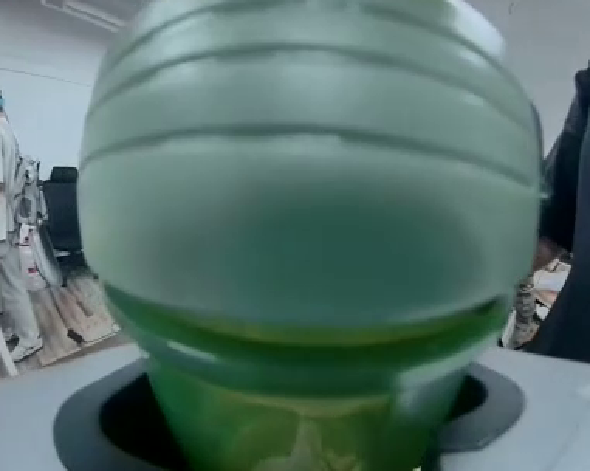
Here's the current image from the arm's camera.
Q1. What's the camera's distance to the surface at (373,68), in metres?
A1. 0.123

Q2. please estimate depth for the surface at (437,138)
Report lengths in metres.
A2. 0.091

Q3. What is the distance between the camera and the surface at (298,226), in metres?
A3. 0.094

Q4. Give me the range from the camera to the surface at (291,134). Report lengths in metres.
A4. 0.091

